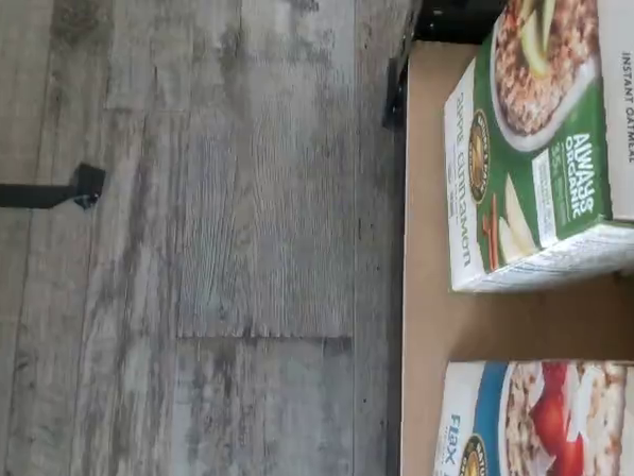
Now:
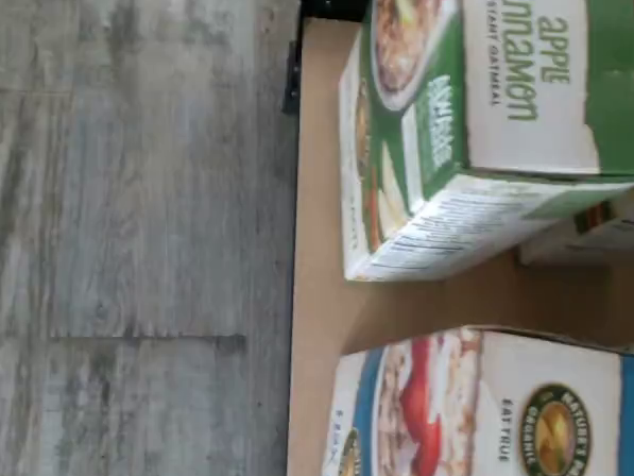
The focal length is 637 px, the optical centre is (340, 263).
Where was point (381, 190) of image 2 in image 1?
[503, 219]
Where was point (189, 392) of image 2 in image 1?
[301, 388]
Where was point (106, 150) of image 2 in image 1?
[222, 165]
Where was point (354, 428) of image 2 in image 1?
[475, 434]
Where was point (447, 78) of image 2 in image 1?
[587, 136]
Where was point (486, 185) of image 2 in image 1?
[624, 232]
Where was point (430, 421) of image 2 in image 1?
[570, 439]
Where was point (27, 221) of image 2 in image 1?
[154, 231]
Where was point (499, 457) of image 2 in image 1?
out of view
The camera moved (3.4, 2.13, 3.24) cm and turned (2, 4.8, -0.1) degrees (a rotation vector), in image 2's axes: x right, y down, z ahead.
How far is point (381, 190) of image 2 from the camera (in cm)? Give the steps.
Same point in image 1: (503, 219)
Lens distortion: small
Corrected for the turn = (503, 219) rotated by (-2, -4.8, 0.1) degrees = (447, 242)
Parallax in x = 447 - 381 = 66 px
Pixels from centre = 447 - 340 = 107 px
Depth = (focal length × move right - pixels from centre × move ahead) / parallax = (637 × 3.4 - 107 × 3.24) / 66 = (2165.8 - 346.68) / 66 = 1819.12 / 66 = 27.6 cm
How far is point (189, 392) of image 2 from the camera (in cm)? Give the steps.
Same point in image 1: (301, 388)
Lens distortion: small
Corrected for the turn = (301, 388) rotated by (-2, -4.8, 0.1) degrees = (246, 412)
Parallax in x = 246 - 189 = 57 px
Pixels from centre = 246 - 340 = -94 px
Depth = (focal length × move right - pixels from centre × move ahead) / parallax = (637 × 3.4 - (-94) × 3.24) / 57 = (2165.8 - (-304.56)) / 57 = 2470.36 / 57 = 43.3 cm
